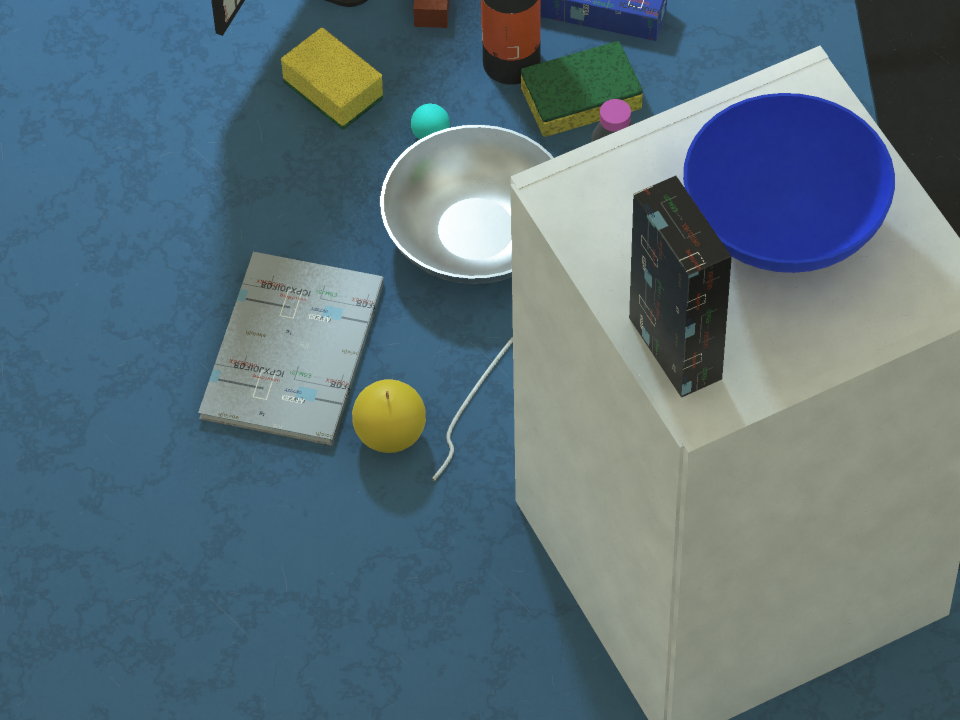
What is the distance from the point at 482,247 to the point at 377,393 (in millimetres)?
240

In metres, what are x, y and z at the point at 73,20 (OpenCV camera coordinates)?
(-0.425, -0.355, 3.559)

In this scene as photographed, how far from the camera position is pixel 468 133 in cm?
341.2

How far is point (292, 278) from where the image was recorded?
11.018 ft

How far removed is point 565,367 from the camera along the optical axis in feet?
9.431

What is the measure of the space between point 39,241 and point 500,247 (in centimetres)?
46.2

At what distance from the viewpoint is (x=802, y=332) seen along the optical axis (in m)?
2.719

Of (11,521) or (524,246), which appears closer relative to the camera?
(524,246)

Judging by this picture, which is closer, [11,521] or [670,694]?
[670,694]

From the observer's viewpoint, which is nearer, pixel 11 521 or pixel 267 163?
pixel 11 521

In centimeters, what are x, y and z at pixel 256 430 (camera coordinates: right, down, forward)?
(-21.5, 6.8, 327.5)

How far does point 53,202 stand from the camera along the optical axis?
3429 mm

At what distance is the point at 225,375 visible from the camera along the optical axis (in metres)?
3.297

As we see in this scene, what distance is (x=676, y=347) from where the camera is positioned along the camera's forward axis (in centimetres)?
264.4

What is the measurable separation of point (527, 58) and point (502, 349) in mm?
337

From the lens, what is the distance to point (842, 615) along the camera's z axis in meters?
3.038

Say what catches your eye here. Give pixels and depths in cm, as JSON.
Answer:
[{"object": "sponge", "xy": [332, 78], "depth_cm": 346.0}, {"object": "book", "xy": [291, 348], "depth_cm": 331.3}]

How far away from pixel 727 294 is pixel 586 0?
0.976 m
